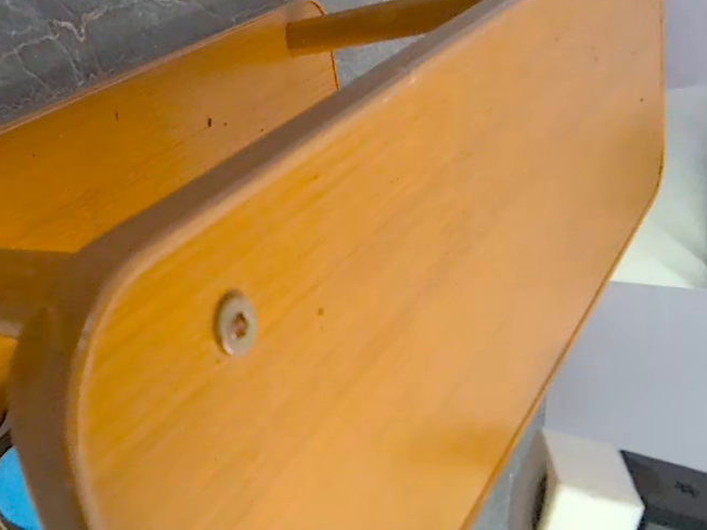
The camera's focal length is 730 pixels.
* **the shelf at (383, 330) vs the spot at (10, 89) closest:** shelf at (383, 330)
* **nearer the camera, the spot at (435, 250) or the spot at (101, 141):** spot at (435, 250)
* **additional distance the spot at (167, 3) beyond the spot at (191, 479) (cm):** 19.5
